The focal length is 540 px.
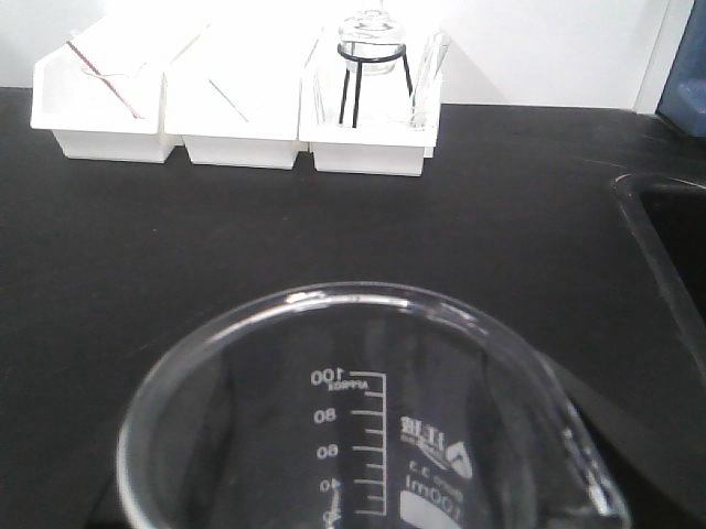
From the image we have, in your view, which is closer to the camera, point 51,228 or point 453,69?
point 51,228

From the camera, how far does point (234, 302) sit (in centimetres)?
48.4

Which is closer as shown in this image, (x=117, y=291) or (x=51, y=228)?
(x=117, y=291)

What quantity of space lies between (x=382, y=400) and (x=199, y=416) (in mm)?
41

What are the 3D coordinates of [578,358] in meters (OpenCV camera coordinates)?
(0.179, 0.090, 0.439)

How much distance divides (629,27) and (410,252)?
0.454 m

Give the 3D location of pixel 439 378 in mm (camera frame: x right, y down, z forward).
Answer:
(18, 27, 112)

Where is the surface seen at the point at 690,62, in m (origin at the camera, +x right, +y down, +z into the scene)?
(0.429, -0.236, 0.703)

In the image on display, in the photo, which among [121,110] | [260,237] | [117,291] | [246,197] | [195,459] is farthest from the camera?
[121,110]

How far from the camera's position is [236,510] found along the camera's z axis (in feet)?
0.353

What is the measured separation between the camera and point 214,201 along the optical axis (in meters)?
0.606

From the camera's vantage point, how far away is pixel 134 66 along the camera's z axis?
762mm

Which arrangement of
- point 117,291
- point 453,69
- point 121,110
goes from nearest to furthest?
1. point 117,291
2. point 121,110
3. point 453,69

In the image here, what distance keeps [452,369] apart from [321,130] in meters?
0.522

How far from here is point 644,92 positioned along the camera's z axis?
75.4 cm

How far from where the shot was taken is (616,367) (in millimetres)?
433

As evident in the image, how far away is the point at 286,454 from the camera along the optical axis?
0.386 ft

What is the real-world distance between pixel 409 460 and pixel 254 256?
0.426m

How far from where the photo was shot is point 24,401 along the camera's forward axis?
16.03 inches

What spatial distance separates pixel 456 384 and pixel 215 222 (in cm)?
49.8

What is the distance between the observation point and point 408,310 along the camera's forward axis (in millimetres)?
113

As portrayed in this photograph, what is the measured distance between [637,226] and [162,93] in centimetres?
53.4
